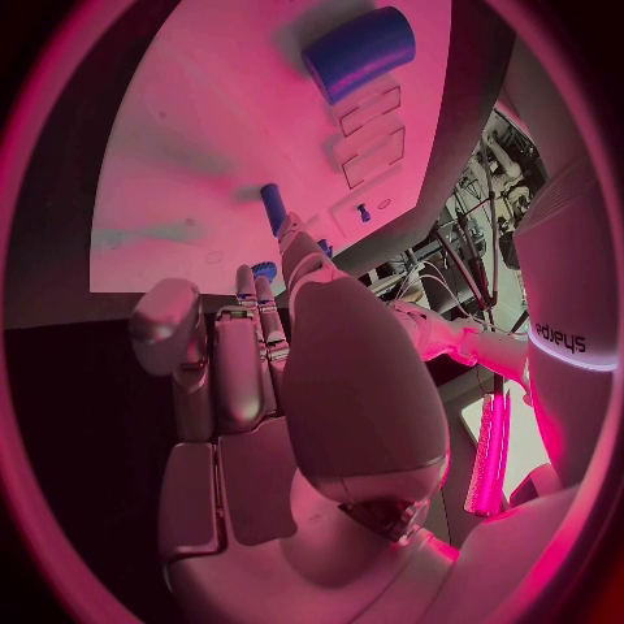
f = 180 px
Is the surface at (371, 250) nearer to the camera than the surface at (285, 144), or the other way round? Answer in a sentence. The closer one is the surface at (285, 144).
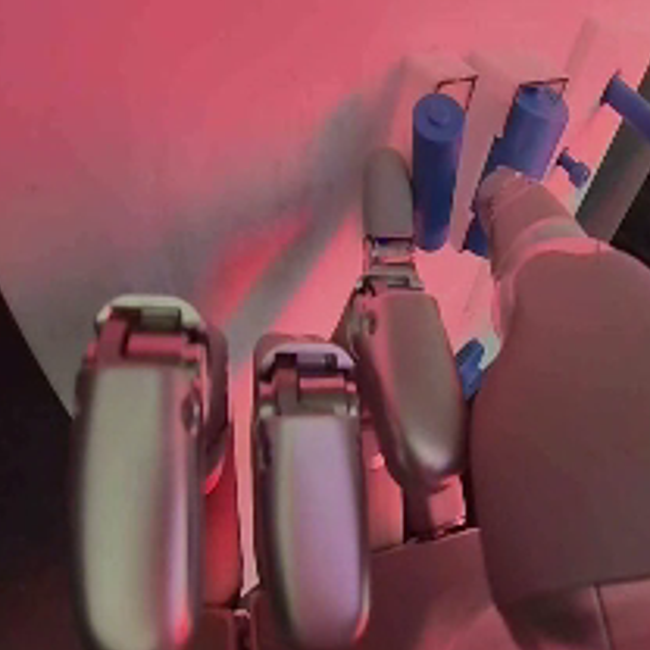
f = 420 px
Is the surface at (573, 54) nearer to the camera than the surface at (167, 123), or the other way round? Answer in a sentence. The closer one is the surface at (167, 123).
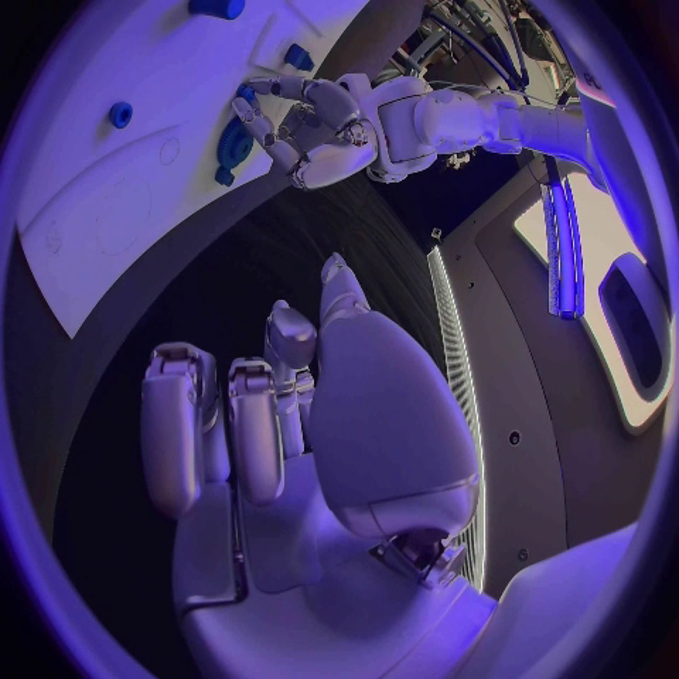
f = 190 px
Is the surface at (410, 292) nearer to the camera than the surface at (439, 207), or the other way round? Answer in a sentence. The closer one is the surface at (410, 292).
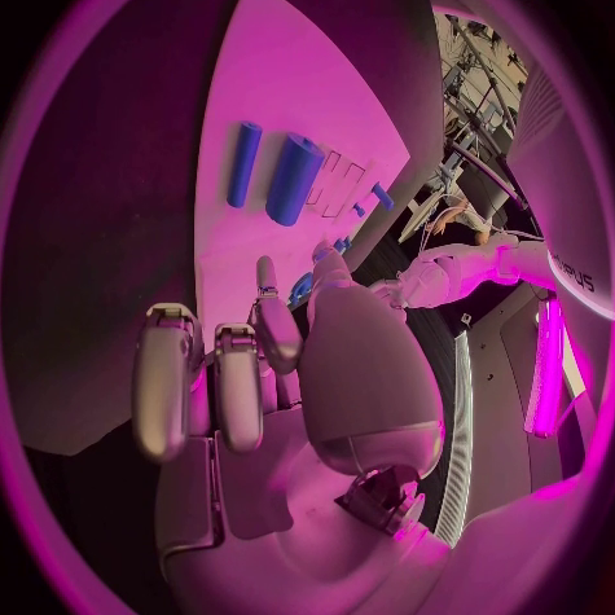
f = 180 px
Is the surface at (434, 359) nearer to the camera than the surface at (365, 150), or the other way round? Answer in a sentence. The closer one is the surface at (365, 150).
